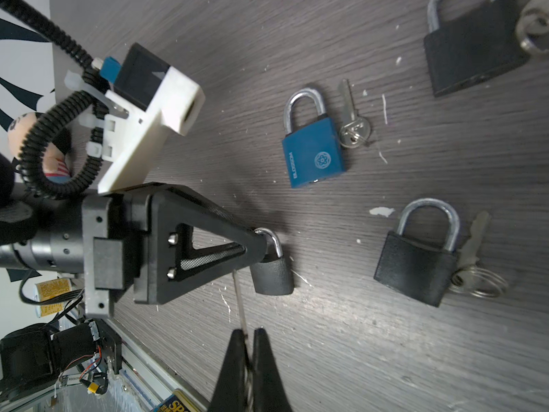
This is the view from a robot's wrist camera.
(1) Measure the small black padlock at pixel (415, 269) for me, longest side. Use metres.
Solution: 0.050 metres
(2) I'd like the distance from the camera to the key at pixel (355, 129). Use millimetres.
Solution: 145 millimetres
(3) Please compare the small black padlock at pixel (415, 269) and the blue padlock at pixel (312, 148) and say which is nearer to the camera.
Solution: The small black padlock
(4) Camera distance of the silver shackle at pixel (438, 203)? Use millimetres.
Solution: 117 millimetres
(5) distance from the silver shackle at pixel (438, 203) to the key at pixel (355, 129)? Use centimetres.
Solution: 6.0 centimetres
